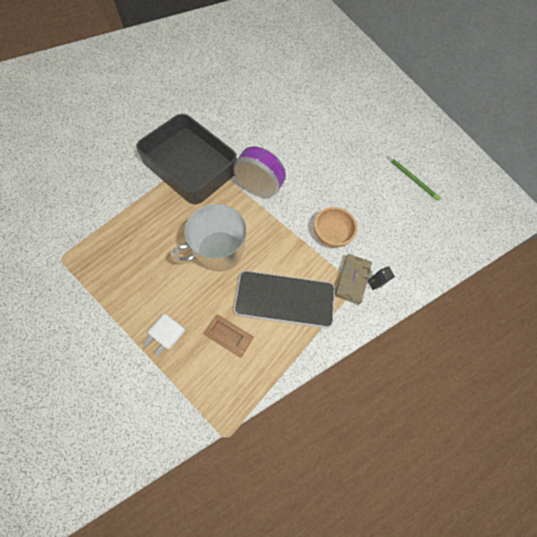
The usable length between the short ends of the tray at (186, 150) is 5.5 inches.
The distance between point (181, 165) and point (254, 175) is 6.0 inches.
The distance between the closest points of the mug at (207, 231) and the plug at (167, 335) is 3.0 inches.
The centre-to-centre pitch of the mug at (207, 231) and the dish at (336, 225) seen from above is 7.6 inches.
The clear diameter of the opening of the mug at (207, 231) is 3.3 inches.
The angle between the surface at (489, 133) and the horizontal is 90°.
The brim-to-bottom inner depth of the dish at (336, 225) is 0.8 inches.
